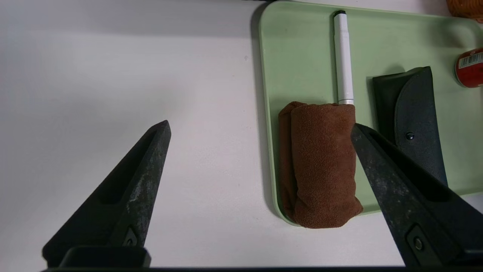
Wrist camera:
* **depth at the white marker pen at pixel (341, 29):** 0.31 m
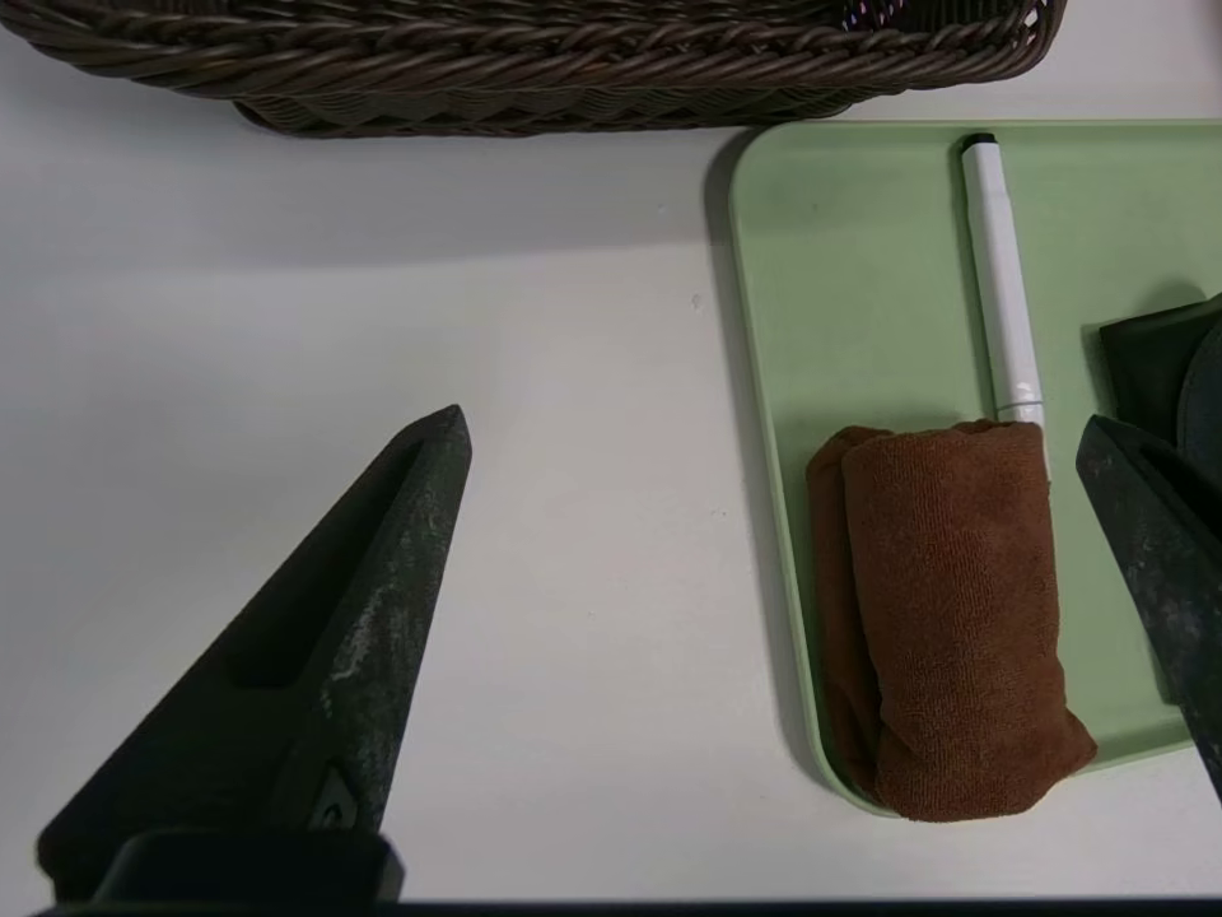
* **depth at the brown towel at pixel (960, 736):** 0.26 m
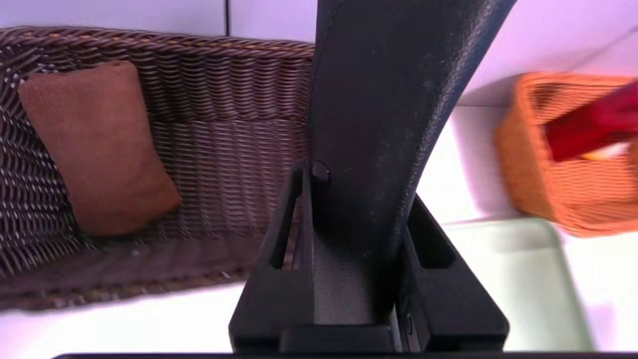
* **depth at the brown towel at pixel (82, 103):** 0.23 m
